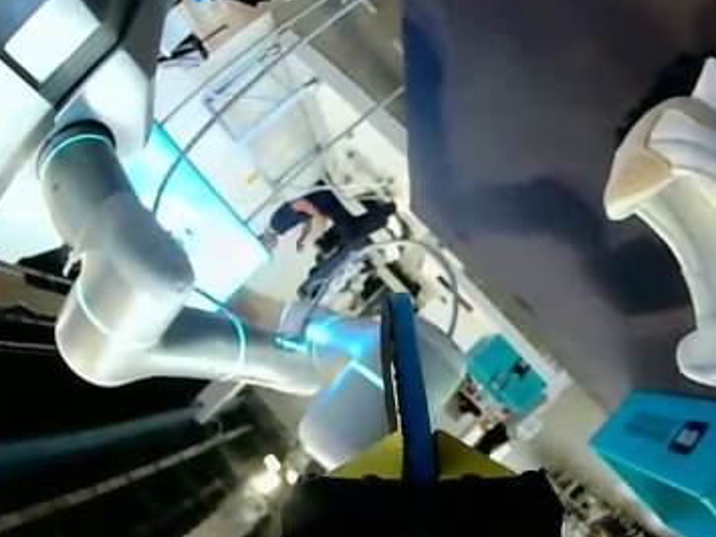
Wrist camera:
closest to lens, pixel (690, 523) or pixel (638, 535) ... pixel (690, 523)
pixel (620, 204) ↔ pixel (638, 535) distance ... 809.3 centimetres
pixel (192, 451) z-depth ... 559.4 centimetres
